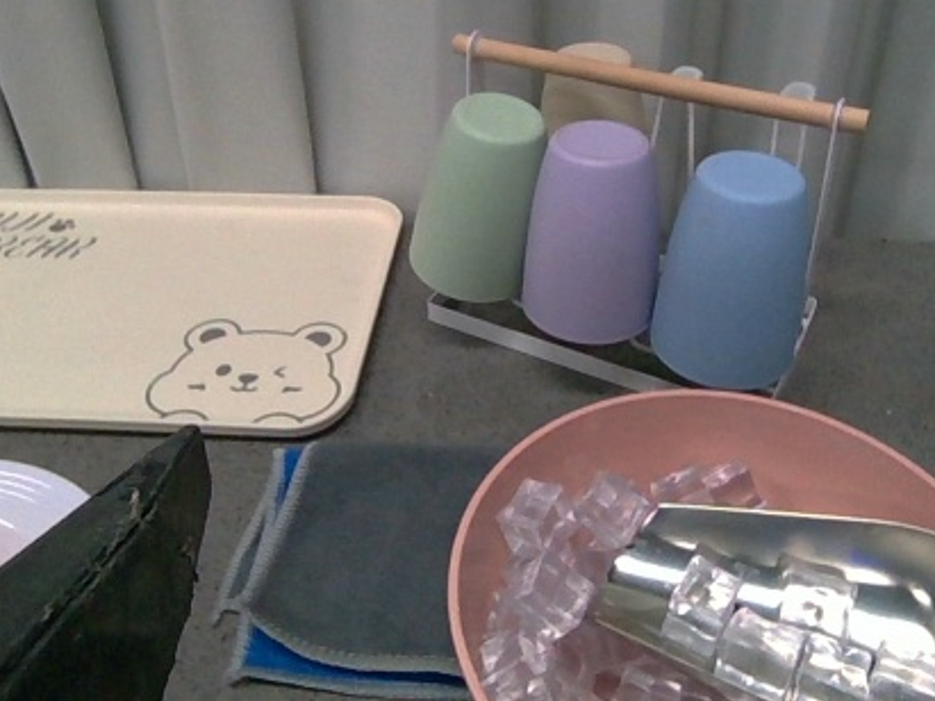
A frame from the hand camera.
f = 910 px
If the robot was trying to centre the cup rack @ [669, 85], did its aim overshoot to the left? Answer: yes
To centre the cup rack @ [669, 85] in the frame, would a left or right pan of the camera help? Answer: right
